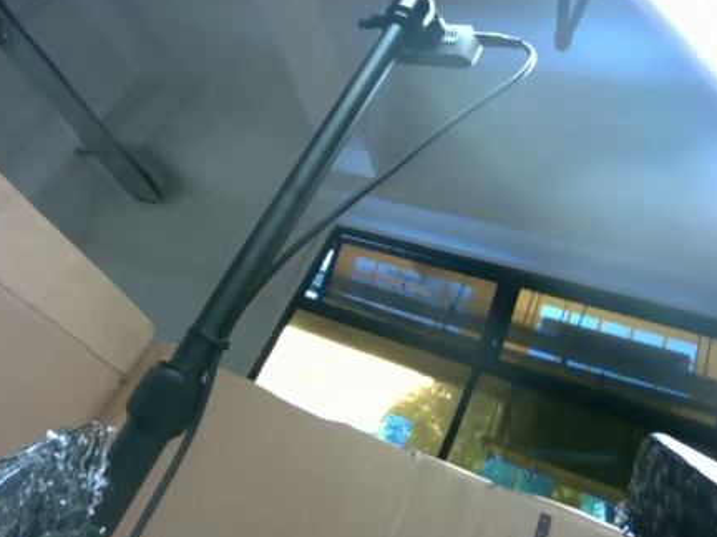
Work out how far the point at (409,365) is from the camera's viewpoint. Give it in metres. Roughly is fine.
approximately 3.35 metres
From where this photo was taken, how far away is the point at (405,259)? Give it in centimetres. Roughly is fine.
approximately 375 centimetres
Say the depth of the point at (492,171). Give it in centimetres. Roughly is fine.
approximately 284 centimetres
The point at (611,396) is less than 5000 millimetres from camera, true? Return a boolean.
true
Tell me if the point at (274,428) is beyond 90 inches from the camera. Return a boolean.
false
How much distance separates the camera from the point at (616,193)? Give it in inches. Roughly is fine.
approximately 100 inches
